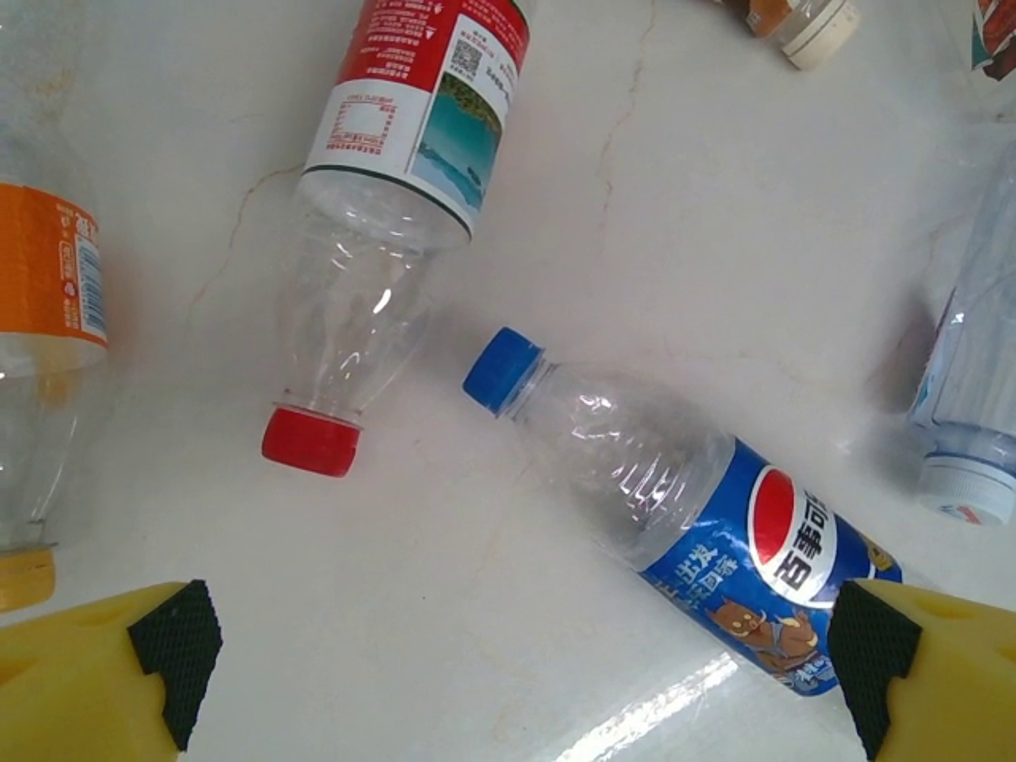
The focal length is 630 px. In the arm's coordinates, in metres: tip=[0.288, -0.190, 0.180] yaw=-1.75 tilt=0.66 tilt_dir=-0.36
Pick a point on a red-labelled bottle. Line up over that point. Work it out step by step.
Red-labelled bottle: at (405, 159)
Going straight down, the gripper lands at: (464, 544)
Gap right in the picture: about -0.023 m
Gap up in the picture: about 0.132 m
Picture right, in the arm's axes = (cos(yaw), sin(yaw)) = (cos(-1.75), sin(-1.75)) = (-0.178, -0.984)
Picture up, in the arm's axes = (-sin(yaw), cos(yaw)) = (0.984, -0.178)
Move = gap right * picture right + gap up * picture up = -0.023 * (-0.178, -0.984) + 0.132 * (0.984, -0.178) = (0.134, -0.001) m
Target = tip + move = (0.288, -0.190) + (0.134, -0.001) = (0.422, -0.191) m
Length of the move = sqrt(0.134^2 + (-0.001)^2) = 0.134 m
Lined up before moving (within 0.02 m)? 0.134 >= 0.02, so no
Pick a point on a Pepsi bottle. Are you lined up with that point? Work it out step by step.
Pepsi bottle: at (697, 508)
Going straight down, the gripper lands at: (464, 544)
Gap right in the picture: about 0.077 m
Gap up in the picture: about 0.014 m
Picture right, in the arm's axes = (cos(yaw), sin(yaw)) = (cos(-1.75), sin(-1.75)) = (-0.178, -0.984)
Picture up, in the arm's axes = (-sin(yaw), cos(yaw)) = (0.984, -0.178)
Move = gap right * picture right + gap up * picture up = 0.077 * (-0.178, -0.984) + 0.014 * (0.984, -0.178) = (0.000, -0.078) m
Target = tip + move = (0.288, -0.190) + (0.000, -0.078) = (0.288, -0.268) m
Length of the move = sqrt(0.000^2 + (-0.078)^2) = 0.078 m
Lined up (within 0.02 m)? 0.078 >= 0.02, so no
